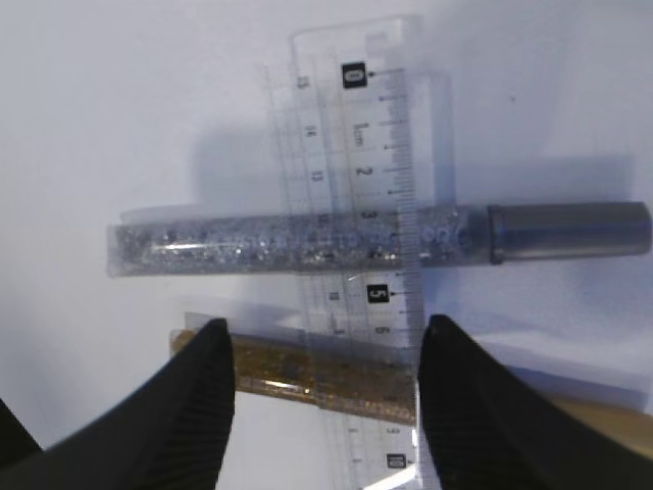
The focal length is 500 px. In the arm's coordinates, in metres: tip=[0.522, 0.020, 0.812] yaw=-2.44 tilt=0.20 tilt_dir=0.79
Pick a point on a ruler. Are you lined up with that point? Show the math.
Ruler: pixel (383, 255)
Going straight down, the gripper lands at: (332, 299)
Offset right in the picture ≈ 0.013 m
Offset up in the picture ≈ 0.015 m
Picture right, in the arm's axes = (cos(yaw), sin(yaw)) = (cos(-2.44), sin(-2.44)) = (-0.764, -0.645)
Picture up, in the arm's axes = (-sin(yaw), cos(yaw)) = (0.645, -0.764)
Move = offset right × picture right + offset up × picture up = 0.013 × (-0.764, -0.645) + 0.015 × (0.645, -0.764) = (0.000, -0.020) m
Target = tip + move = (0.522, 0.020) + (0.000, -0.020) = (0.522, 0.000) m
Distance to move = √(0.000² + (-0.020)²) = 0.02000 m
Lined up (within 0.02 m)? 0.02000 ≥ 0.02, so no
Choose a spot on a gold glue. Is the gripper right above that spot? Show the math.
Gold glue: pixel (316, 373)
Going straight down, the gripper lands at: (332, 299)
Offset right in the picture ≈ -0.003 m
Offset up in the picture ≈ -0.022 m
Picture right, in the arm's axes = (cos(yaw), sin(yaw)) = (cos(-2.44), sin(-2.44)) = (-0.764, -0.645)
Picture up, in the arm's axes = (-sin(yaw), cos(yaw)) = (0.645, -0.764)
Move = offset right × picture right + offset up × picture up = -0.003 × (-0.764, -0.645) + (-0.022) × (0.645, -0.764) = (-0.012, 0.019) m
Target = tip + move = (0.522, 0.020) + (-0.012, 0.019) = (0.510, 0.039) m
Distance to move = √((-0.012)² + 0.019²) = 0.022 m
Lined up (within 0.02 m)? 0.022 ≥ 0.02, so no
